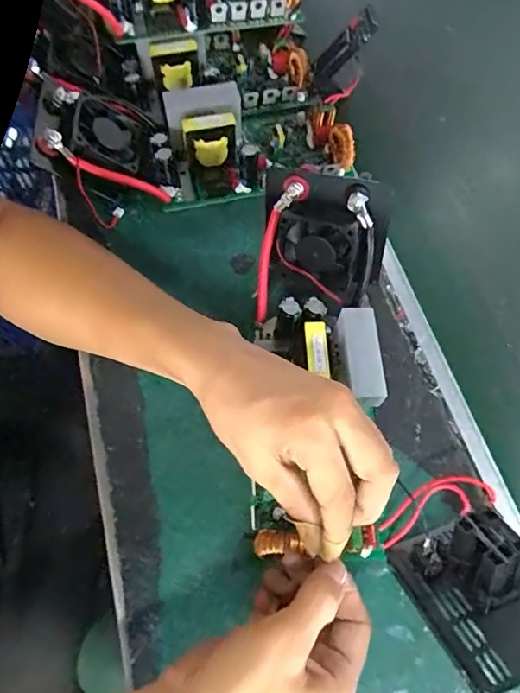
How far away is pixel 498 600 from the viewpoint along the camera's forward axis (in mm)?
303

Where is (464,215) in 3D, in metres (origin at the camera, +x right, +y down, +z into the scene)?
(0.451, -0.289, 1.104)

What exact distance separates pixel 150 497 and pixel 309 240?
9.02 inches

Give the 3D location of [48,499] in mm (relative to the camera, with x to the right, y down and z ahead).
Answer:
(-207, 150, 490)

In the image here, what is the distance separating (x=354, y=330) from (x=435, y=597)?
180 millimetres

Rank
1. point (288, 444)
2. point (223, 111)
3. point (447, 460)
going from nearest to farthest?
point (288, 444) < point (447, 460) < point (223, 111)

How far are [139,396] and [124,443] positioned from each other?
0.126 ft

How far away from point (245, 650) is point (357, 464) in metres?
0.106

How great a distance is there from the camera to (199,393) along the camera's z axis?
0.986ft

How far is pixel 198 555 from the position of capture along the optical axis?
34.7 cm

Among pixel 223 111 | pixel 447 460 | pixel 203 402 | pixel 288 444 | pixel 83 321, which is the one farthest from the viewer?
pixel 223 111

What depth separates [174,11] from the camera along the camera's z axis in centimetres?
50.5

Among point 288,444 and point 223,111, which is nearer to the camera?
point 288,444

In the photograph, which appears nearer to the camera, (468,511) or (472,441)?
(468,511)

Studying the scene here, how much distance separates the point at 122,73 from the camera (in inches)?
19.78

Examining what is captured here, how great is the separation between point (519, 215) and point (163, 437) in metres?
0.975

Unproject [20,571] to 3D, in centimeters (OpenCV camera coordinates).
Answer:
(-22.2, 20.9, 46.3)

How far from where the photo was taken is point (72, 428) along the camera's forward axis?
51.4 centimetres

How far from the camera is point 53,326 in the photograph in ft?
1.223

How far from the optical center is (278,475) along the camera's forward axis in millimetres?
281

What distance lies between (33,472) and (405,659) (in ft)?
1.211

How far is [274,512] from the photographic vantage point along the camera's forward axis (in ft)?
1.159

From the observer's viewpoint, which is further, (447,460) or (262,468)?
(447,460)
